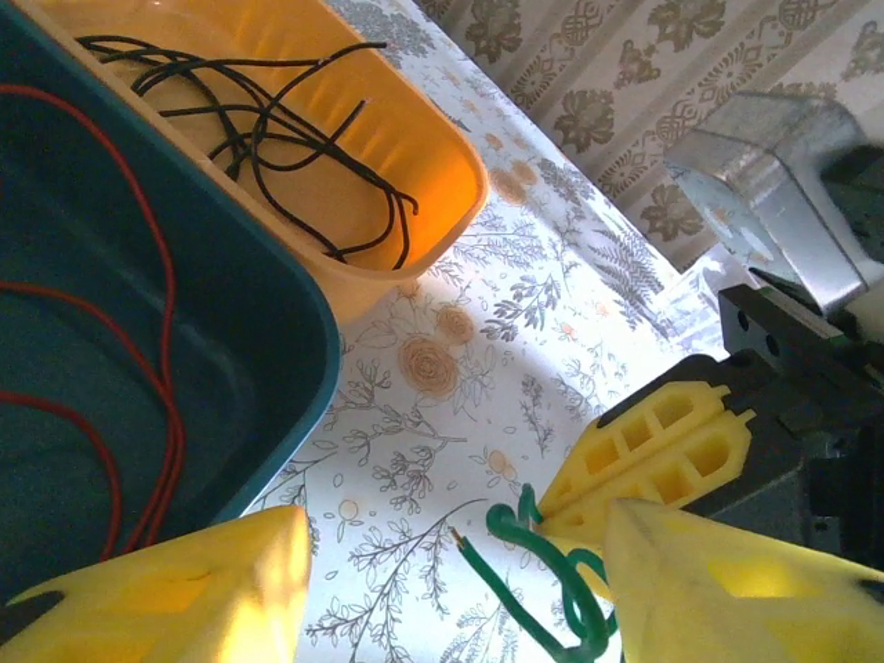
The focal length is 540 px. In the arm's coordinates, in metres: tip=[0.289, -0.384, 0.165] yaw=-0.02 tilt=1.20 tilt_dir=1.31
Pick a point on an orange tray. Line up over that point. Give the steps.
Orange tray: pixel (401, 134)
Going straight down, the gripper lands at: (242, 647)
Error right in the picture ≈ 0.020 m
Error up in the picture ≈ 0.275 m
Picture right, in the arm's axes = (cos(yaw), sin(yaw)) = (cos(-0.02), sin(-0.02)) = (1.000, -0.020)
Picture up, in the arm's axes = (-sin(yaw), cos(yaw)) = (0.020, 1.000)
Move = error right * picture right + error up * picture up = 0.020 * (1.000, -0.020) + 0.275 * (0.020, 1.000) = (0.026, 0.275) m
New position = tip + move = (0.289, -0.384) + (0.026, 0.275) = (0.315, -0.109) m
Length of the move = sqrt(0.026^2 + 0.275^2) = 0.276 m
Already lined up (within 0.02 m)? 0.276 >= 0.02, so no
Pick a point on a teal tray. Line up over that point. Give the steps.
Teal tray: pixel (256, 346)
Going straight down, the gripper lands at: (242, 647)
Error right in the picture ≈ -0.025 m (as if seen from straight overhead; perspective puts the point's pixel right of the landing spot)
Error up in the picture ≈ 0.107 m
Picture right, in the arm's axes = (cos(yaw), sin(yaw)) = (cos(-0.02), sin(-0.02)) = (1.000, -0.020)
Picture up, in the arm's axes = (-sin(yaw), cos(yaw)) = (0.020, 1.000)
Move = error right * picture right + error up * picture up = -0.025 * (1.000, -0.020) + 0.107 * (0.020, 1.000) = (-0.023, 0.107) m
New position = tip + move = (0.289, -0.384) + (-0.023, 0.107) = (0.266, -0.277) m
Length of the move = sqrt((-0.023)^2 + 0.107^2) = 0.109 m
Already lined up (within 0.02 m)? 0.109 >= 0.02, so no
